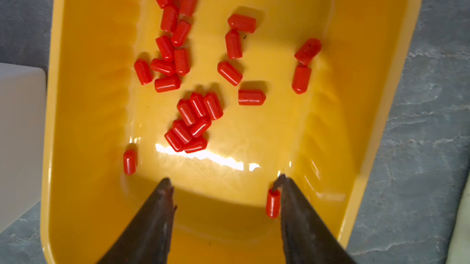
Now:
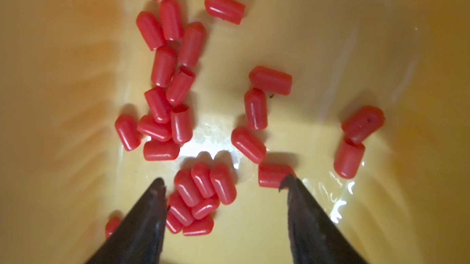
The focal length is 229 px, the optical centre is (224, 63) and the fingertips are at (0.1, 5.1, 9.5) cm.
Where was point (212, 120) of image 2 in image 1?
[203, 58]
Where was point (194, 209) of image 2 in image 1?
[192, 128]
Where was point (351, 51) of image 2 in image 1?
[295, 0]
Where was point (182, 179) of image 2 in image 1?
[182, 104]
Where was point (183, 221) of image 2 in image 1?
[184, 141]
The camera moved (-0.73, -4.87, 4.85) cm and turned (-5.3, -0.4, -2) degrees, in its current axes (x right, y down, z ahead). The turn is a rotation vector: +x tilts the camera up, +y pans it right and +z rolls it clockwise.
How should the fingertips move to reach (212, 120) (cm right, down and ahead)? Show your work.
In image 1: (203, 58)
Lens distortion: small
With the camera's turn undone = (203, 58) rotated by (5.3, 0.4, 2) degrees = (205, 36)
Parallax in y = 36 - 120 = -84 px
Pixels from centre = 36 - 63 = -27 px
Depth = (focal length × move down - pixels from centre × move ahead) / parallax = (229 × (-4.87) - (-27) × 4.85) / (-84) = (-1115.23 - (-130.95)) / (-84) = -984.28 / (-84) = 11.7 cm
Right of the camera ≈ -0.6 cm
Down from the camera ≈ 2.7 cm
Offset = (right, down, depth) - fingertips = (-0.6, 2.7, 11.7) - (0.1, 5.1, 9.5) = (-0.7, -2.4, 2.2) cm
Between the fingers? no
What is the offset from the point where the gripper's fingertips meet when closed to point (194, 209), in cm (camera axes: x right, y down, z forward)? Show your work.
In image 1: (192, 128)
Lens distortion: small
With the camera's turn undone = (192, 128) rotated by (5.3, 0.4, 2) degrees = (192, 104)
Parallax in y = 104 - 209 = -105 px
Pixels from centre = 104 - 63 = 41 px
Depth = (focal length × move down - pixels from centre × move ahead) / parallax = (229 × (-4.87) - 41 × 4.85) / (-105) = (-1115.23 - 198.85) / (-105) = -1314.08 / (-105) = 12.5 cm
Right of the camera ≈ -1.6 cm
Down from the camera ≈ 7.4 cm
Offset = (right, down, depth) - fingertips = (-1.6, 7.4, 12.5) - (0.1, 5.1, 9.5) = (-1.7, 2.3, 3.0) cm
Between the fingers? no
